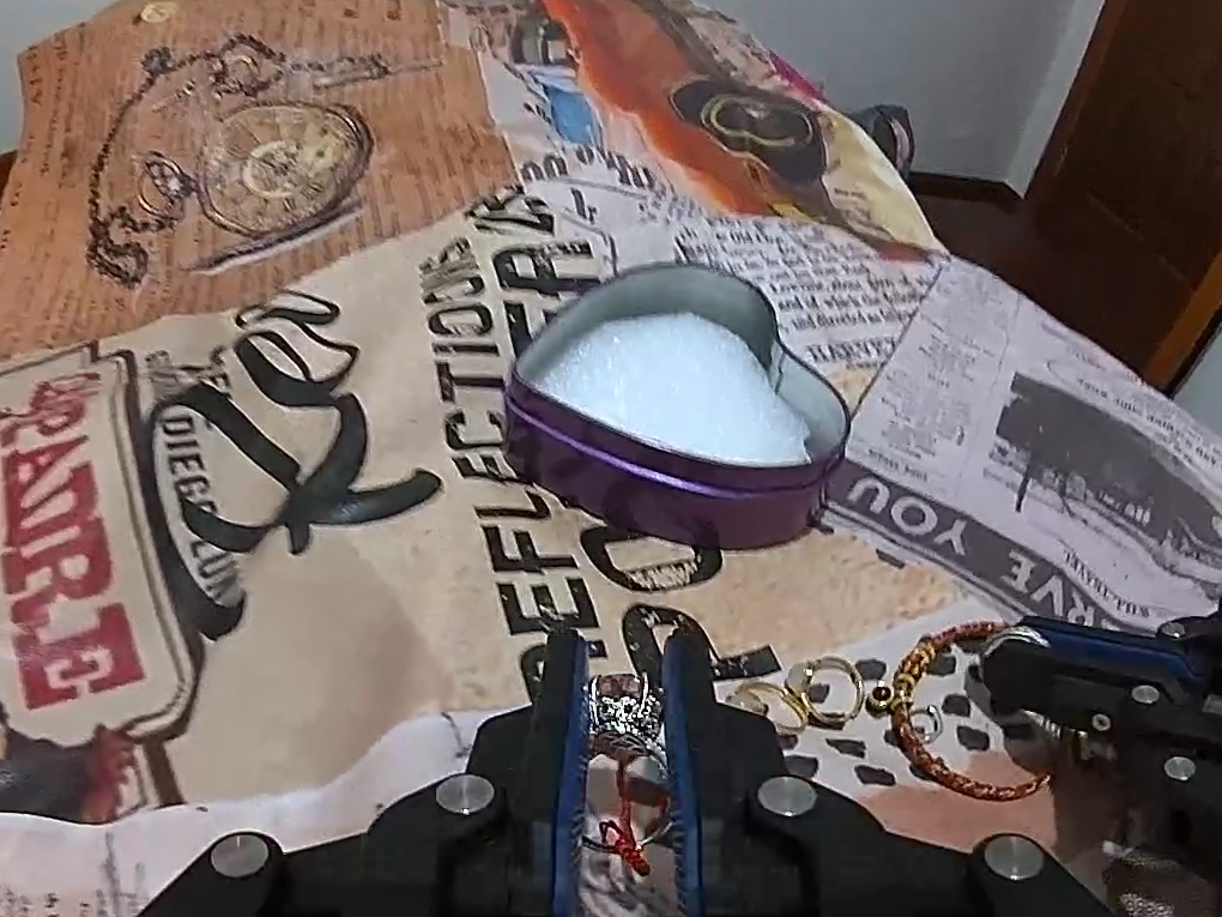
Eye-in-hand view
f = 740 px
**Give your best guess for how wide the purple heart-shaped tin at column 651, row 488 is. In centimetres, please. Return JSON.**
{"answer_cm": 9.5}

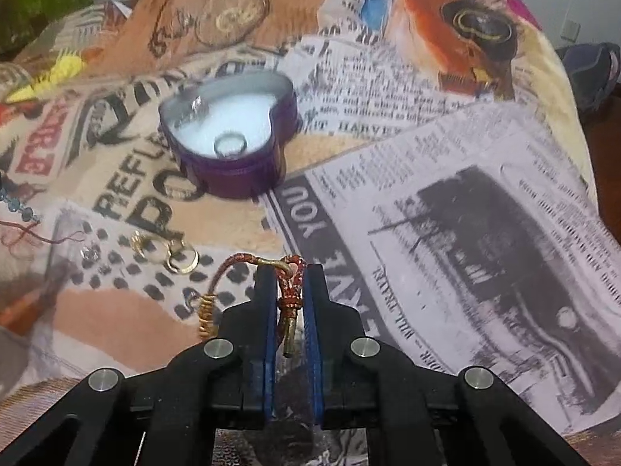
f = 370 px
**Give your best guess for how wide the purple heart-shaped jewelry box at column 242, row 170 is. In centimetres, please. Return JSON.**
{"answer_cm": 8.9}

